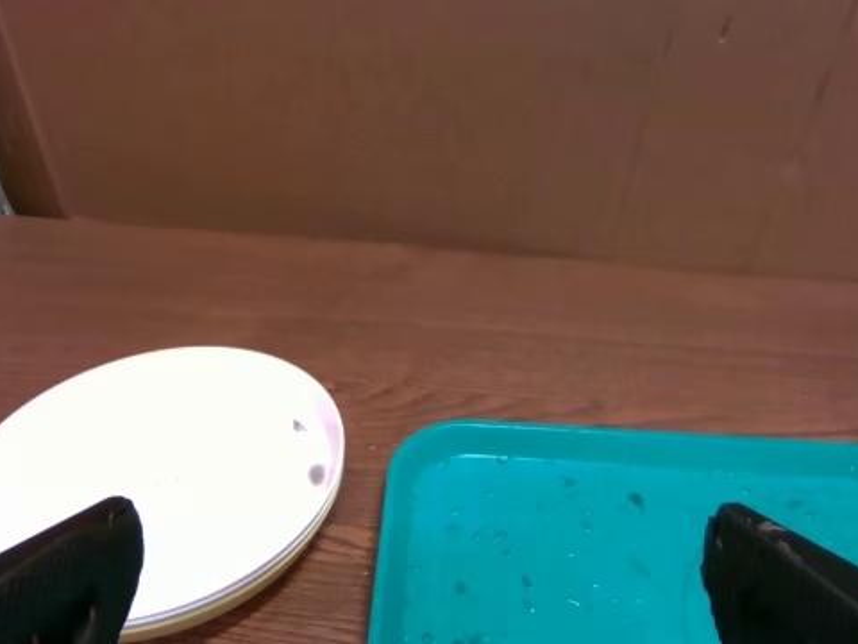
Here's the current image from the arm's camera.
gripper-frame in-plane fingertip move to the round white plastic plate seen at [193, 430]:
left by 0.14 m and down by 0.14 m
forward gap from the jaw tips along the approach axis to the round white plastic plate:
0.21 m
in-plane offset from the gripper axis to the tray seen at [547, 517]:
right by 0.07 m and down by 0.15 m
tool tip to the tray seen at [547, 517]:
0.23 m
